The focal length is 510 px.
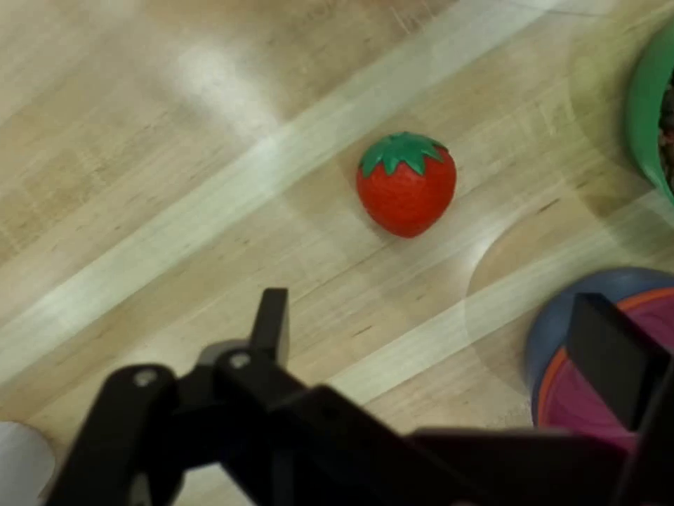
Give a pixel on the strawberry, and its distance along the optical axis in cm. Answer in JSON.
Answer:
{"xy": [406, 186], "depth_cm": 21.9}

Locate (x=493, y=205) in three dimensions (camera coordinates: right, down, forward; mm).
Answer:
(81, -24, 266)

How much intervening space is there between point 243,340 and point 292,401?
0.19 m

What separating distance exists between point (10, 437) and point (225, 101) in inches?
9.17

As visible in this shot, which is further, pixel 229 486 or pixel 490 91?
pixel 229 486

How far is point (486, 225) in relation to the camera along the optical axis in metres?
0.27

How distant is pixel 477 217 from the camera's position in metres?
0.27

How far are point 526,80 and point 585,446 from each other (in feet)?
0.65

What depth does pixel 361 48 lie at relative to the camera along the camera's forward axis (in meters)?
0.24

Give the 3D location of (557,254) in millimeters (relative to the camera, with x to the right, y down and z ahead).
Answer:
(118, 1, 275)

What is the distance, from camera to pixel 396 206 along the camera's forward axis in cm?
22.4

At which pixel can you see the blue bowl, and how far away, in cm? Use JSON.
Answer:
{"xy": [554, 323], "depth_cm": 26.9}

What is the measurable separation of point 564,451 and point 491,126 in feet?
0.63

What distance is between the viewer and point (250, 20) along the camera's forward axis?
9.28 inches

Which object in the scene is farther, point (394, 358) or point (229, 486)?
point (229, 486)

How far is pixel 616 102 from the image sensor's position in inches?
9.79

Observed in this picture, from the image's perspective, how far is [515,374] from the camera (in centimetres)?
30.1

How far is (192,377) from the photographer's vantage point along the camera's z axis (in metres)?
0.11
